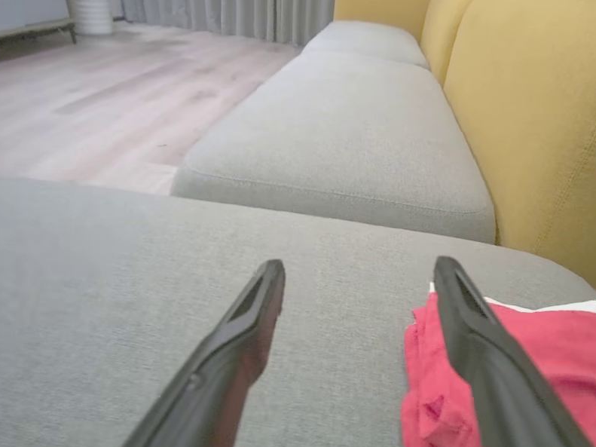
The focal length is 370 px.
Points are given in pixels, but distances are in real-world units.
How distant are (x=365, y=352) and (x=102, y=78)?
2346mm

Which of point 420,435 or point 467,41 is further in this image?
point 467,41

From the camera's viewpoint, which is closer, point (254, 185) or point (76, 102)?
point (254, 185)

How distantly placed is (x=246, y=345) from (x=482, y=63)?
104.6cm

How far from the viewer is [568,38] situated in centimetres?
49.7

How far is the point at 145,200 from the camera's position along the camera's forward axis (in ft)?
1.526

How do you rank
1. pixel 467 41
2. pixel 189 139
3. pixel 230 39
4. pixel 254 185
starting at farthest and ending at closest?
pixel 230 39
pixel 189 139
pixel 467 41
pixel 254 185

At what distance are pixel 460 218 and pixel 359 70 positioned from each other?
74.6 centimetres

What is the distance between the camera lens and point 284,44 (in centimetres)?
339.7

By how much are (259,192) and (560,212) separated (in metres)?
0.448

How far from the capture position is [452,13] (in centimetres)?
143.2

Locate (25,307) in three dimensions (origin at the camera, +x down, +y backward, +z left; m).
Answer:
(0.064, -0.306, 0.206)

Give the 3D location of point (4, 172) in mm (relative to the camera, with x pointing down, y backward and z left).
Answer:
(-156, -1268, 901)

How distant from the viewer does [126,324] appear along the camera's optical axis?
295 millimetres

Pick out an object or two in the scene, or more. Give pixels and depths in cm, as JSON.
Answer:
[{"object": "garment", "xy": [587, 361], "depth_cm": 21.2}]

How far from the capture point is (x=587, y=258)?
484 mm

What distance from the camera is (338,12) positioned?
2.567 metres

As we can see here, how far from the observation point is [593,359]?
8.40 inches
